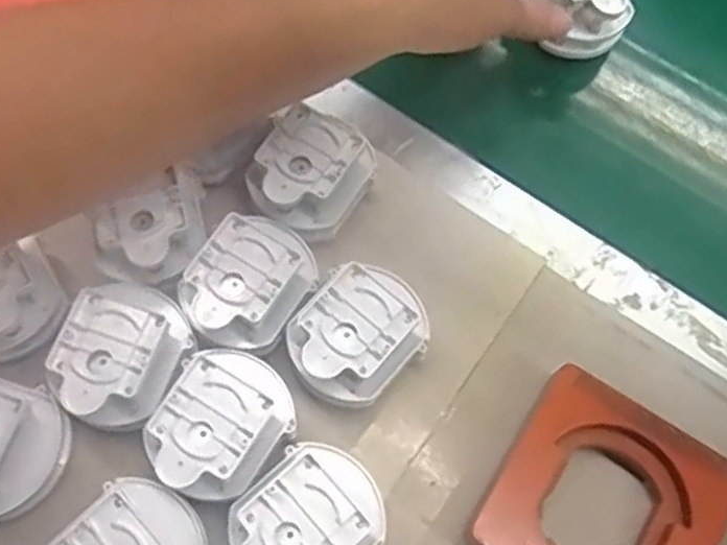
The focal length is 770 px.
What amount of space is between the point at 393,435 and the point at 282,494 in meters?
0.079

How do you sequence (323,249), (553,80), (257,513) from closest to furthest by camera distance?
1. (257,513)
2. (323,249)
3. (553,80)

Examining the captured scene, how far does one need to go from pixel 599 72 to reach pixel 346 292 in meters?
0.259

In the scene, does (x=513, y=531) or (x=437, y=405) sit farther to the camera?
(x=437, y=405)

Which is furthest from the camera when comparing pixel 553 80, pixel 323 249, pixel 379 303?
pixel 553 80

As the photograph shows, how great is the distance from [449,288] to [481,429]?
0.077m

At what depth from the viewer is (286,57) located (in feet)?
1.142

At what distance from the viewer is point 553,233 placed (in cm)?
44.5

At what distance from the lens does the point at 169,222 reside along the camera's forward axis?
380 mm

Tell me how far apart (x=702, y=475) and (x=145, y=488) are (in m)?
0.262

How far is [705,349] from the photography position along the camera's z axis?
425mm

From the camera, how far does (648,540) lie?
37.0cm

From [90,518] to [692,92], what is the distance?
428mm

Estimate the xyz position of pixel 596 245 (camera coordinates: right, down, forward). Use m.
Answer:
(0.132, -0.015, 0.442)

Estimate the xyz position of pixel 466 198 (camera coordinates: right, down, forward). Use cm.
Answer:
(5.9, -4.2, 44.7)

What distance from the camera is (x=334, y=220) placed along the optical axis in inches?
16.28

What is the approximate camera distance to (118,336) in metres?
0.354

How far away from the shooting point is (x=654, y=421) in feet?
1.251

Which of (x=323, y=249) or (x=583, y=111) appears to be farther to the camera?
(x=583, y=111)

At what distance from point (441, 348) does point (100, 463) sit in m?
0.183

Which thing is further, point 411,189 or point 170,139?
point 411,189

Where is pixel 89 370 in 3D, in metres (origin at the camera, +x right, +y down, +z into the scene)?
(-0.125, 0.044, 0.349)

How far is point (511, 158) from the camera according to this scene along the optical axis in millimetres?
548
